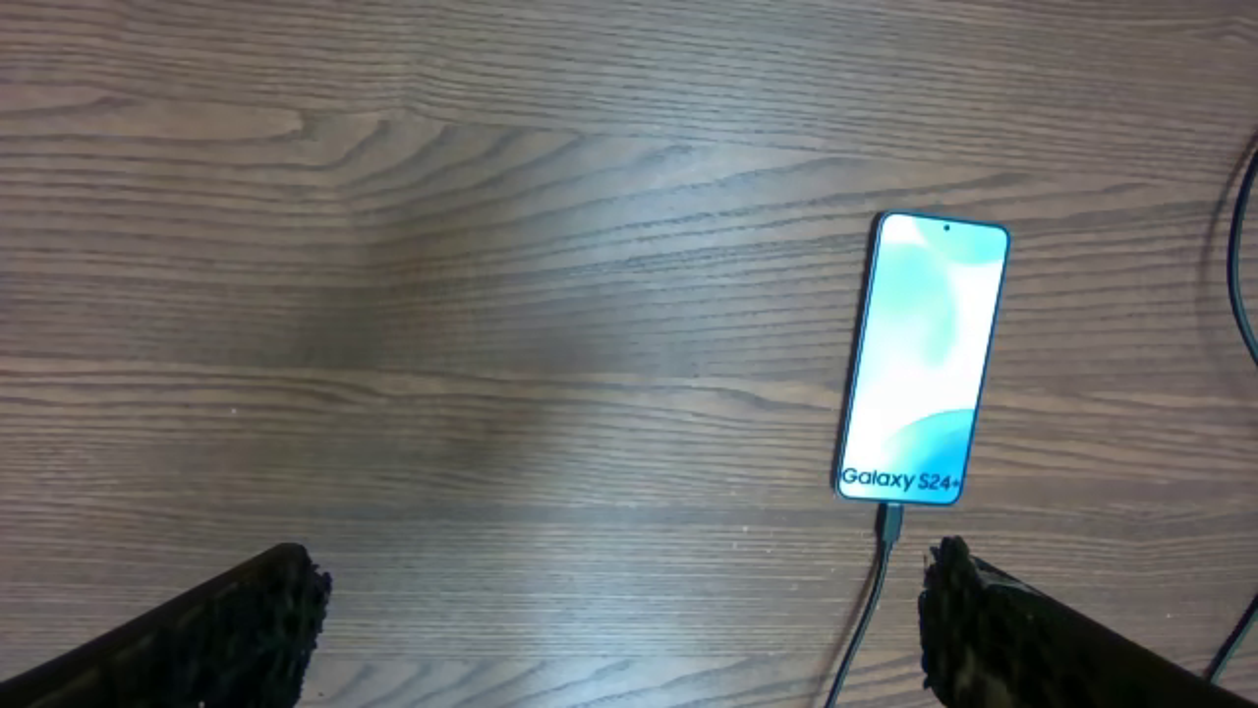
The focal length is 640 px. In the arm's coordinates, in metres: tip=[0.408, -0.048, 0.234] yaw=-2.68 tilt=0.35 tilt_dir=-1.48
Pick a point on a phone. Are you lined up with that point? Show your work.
Phone: at (936, 254)
Where the gripper would land: (567, 361)
Offset right in the picture ≈ 0.193 m
Offset up in the picture ≈ 0.056 m
Picture right, in the arm's axes = (cos(yaw), sin(yaw)) = (cos(-2.68), sin(-2.68)) = (-0.895, -0.445)
Picture up, in the arm's axes = (-sin(yaw), cos(yaw)) = (0.445, -0.895)
Move = offset right × picture right + offset up × picture up = 0.193 × (-0.895, -0.445) + 0.056 × (0.445, -0.895) = (-0.148, -0.136) m
Target = tip + move = (0.408, -0.048) + (-0.148, -0.136) = (0.260, -0.184) m
Distance to move = √((-0.148)² + (-0.136)²) = 0.201 m
Lined up (within 0.02 m)? 0.201 ≥ 0.02, so no
